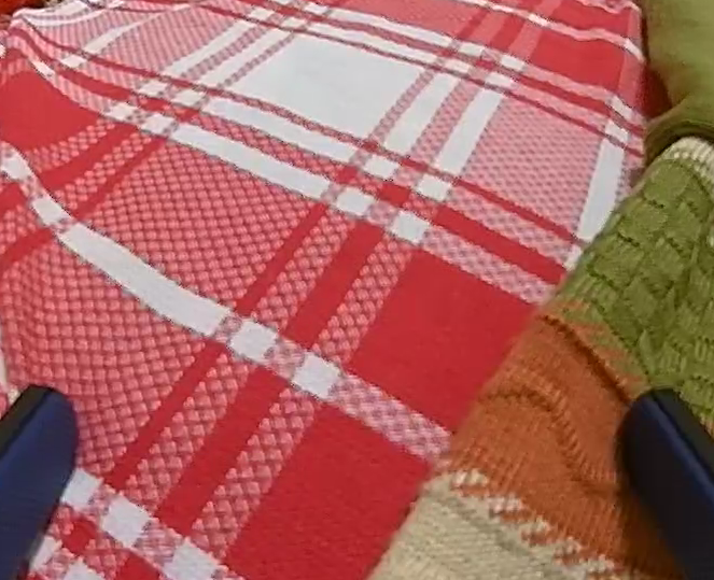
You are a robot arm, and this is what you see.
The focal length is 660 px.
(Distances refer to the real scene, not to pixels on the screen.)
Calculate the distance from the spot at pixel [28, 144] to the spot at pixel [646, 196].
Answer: 5.7 inches
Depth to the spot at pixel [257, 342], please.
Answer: 4.6 inches
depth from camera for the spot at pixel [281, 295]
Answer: 4.9 inches
